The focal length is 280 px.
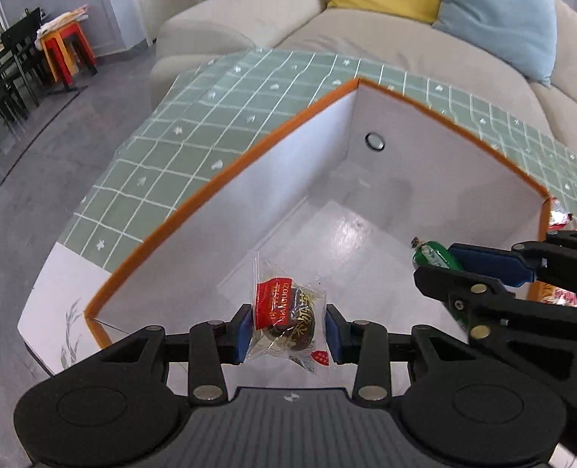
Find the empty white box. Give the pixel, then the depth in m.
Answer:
(222, 204), 0.184 m

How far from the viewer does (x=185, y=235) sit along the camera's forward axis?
16.6 centimetres

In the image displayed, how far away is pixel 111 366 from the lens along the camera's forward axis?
6.0 cm

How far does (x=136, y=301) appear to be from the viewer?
155 millimetres

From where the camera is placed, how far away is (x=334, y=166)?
31.8 centimetres

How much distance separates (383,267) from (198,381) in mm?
226

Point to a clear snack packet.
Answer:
[290, 317]

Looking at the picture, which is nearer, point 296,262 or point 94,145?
point 296,262

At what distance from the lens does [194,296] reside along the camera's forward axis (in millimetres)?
219

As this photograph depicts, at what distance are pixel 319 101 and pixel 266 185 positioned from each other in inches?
3.28

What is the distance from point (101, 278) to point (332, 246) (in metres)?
0.252

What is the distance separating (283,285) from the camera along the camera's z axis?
0.445 ft

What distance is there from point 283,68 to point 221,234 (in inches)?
16.15

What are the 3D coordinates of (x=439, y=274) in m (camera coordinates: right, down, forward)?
(0.072, 0.019, 0.119)

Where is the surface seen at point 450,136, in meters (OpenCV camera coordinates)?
(0.149, -0.091, 0.217)

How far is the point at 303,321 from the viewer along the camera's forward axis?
12.7 centimetres

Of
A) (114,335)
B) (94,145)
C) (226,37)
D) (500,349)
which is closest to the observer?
(500,349)

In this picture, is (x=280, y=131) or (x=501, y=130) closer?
(x=280, y=131)

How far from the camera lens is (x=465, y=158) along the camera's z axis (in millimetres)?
220
